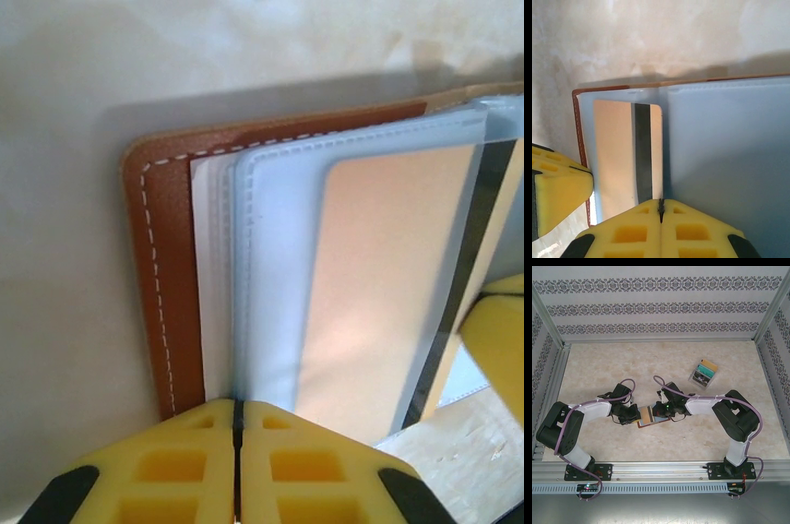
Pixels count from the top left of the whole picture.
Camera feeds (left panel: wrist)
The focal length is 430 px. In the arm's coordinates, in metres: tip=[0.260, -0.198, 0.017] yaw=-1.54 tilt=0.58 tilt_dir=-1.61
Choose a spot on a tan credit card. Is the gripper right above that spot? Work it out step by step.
Tan credit card: at (384, 284)
Spot straight below the gripper: (226, 407)
Gap right in the picture ≈ 0.037 m
Gap up in the picture ≈ 0.025 m
Picture right, in the arm's axes = (cos(yaw), sin(yaw)) = (cos(-1.54), sin(-1.54)) = (0.031, -1.000)
Picture up, in the arm's axes = (-sin(yaw), cos(yaw)) = (1.000, 0.031)
Move = gap right × picture right + gap up × picture up = 0.037 × (0.031, -1.000) + 0.025 × (1.000, 0.031) = (0.026, -0.036) m
New position = tip + move = (0.260, -0.198) + (0.026, -0.036) = (0.286, -0.234) m
Distance to move = √(0.026² + (-0.036)²) = 0.044 m
Lined up (within 0.02 m)? 0.044 ≥ 0.02, so no
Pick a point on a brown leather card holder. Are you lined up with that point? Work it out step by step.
Brown leather card holder: at (155, 273)
Spot straight below the gripper: (226, 407)
Gap right in the picture ≈ -0.014 m
Gap up in the picture ≈ 0.040 m
Picture right, in the arm's axes = (cos(yaw), sin(yaw)) = (cos(-1.54), sin(-1.54)) = (0.031, -1.000)
Picture up, in the arm's axes = (-sin(yaw), cos(yaw)) = (1.000, 0.031)
Move = gap right × picture right + gap up × picture up = -0.014 × (0.031, -1.000) + 0.040 × (1.000, 0.031) = (0.040, 0.015) m
New position = tip + move = (0.260, -0.198) + (0.040, 0.015) = (0.300, -0.183) m
Distance to move = √(0.040² + 0.015²) = 0.043 m
Lined up (within 0.02 m)? 0.043 ≥ 0.02, so no
